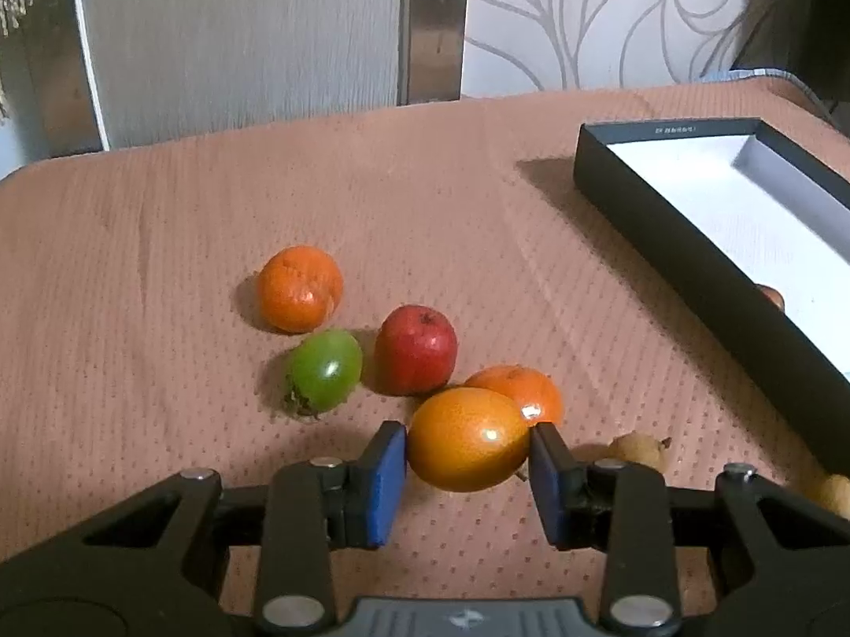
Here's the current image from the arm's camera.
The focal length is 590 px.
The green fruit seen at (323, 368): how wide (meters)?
0.029 meters

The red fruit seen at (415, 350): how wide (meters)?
0.032 meters

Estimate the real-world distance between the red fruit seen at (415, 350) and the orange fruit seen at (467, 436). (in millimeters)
82 millimeters

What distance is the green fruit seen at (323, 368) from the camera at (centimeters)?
21.5 centimeters

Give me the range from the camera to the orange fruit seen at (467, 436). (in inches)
5.7 inches

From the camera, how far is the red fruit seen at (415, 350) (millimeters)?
223 millimeters

